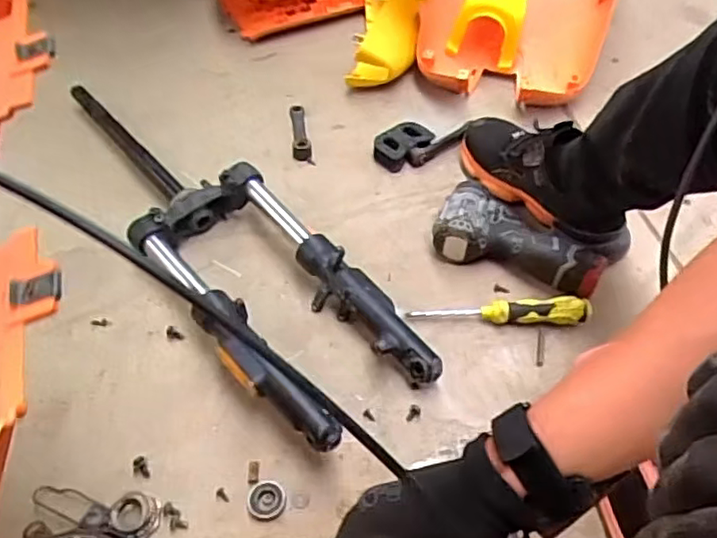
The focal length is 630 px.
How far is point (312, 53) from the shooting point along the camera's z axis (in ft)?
3.609

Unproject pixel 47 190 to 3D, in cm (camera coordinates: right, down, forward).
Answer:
(-42.6, -10.8, 86.5)

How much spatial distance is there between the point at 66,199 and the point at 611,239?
0.718 m

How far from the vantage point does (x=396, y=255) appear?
0.791m

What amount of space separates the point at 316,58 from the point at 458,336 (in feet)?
1.983

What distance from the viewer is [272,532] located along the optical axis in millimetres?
565

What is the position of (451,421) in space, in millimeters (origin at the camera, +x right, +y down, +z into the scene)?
(94, 154, 638)

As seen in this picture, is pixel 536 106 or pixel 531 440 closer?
pixel 531 440

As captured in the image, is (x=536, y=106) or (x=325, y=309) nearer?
(x=325, y=309)

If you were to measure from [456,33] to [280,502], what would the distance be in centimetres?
78.7

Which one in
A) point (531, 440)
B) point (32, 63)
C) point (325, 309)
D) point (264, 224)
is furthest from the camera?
point (264, 224)

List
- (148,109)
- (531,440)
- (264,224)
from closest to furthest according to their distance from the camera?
(531,440)
(264,224)
(148,109)

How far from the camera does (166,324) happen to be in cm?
71.4

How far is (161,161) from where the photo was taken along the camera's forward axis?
34.66 inches

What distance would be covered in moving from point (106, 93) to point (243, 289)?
48.0cm

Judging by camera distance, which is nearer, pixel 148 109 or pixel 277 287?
pixel 277 287

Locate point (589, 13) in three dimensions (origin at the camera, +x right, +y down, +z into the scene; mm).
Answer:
(395, -435, 1079)

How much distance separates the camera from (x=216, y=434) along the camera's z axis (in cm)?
63.4

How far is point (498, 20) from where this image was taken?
40.29 inches

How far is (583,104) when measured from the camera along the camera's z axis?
101.0 cm

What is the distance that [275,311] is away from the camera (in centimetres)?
73.0

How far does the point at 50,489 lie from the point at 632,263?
68.9 centimetres

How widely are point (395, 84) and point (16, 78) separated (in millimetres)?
798
